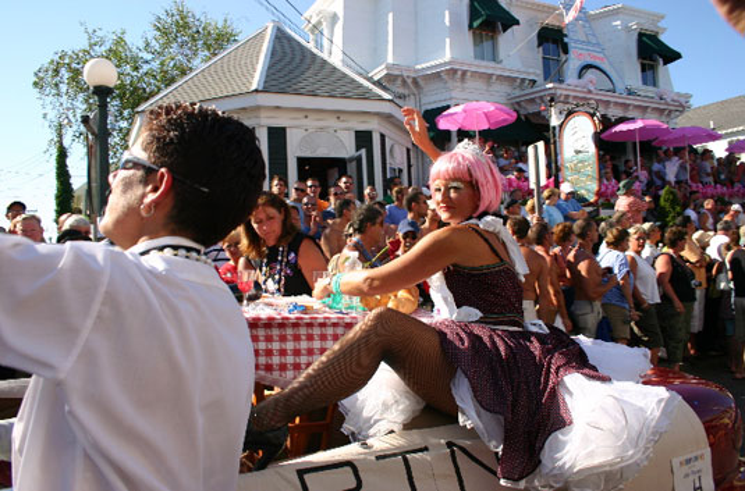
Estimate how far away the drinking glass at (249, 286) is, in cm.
370.3
